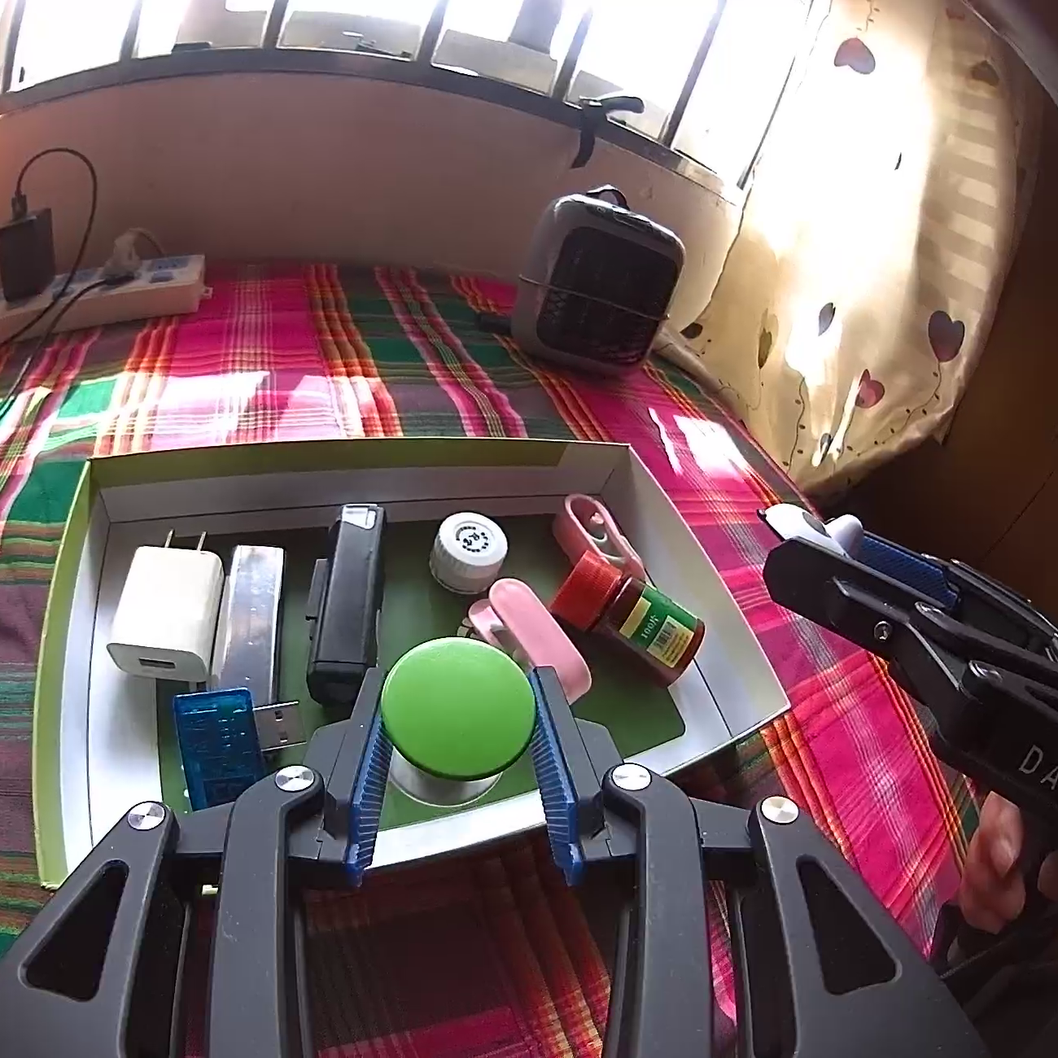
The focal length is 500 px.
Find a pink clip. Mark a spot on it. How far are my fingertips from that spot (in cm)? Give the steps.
Where the fingertips would meet: pixel (455, 684), depth ≈ 13.1 cm
Pink clip: pixel (513, 622), depth ≈ 16.2 cm
Forward = object depth − fingertip depth = 16.2 − 13.1 = 3.1 cm
Right of the fingertips ≈ 1.9 cm
Down from the fingertips ≈ -1.2 cm
Total distance = √(forward² + right² + down²) = √(3.1² + 1.9² + (-1.2)²) = 3.8 cm
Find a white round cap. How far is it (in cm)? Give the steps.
Location: (468, 553)
Edges: (454, 592), (482, 515)
Size in pixels = √((482 − 454)² + (592 − 515)²) = 82 px
Physical size ≈ 3.2 cm
Distance from the camera = focal length × physical size / size in pixels = 500 × 3.2 / 82 = 19.5 cm
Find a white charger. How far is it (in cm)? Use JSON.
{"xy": [165, 618], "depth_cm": 13.3}
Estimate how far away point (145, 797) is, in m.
0.114
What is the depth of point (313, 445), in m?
0.181
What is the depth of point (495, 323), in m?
0.379
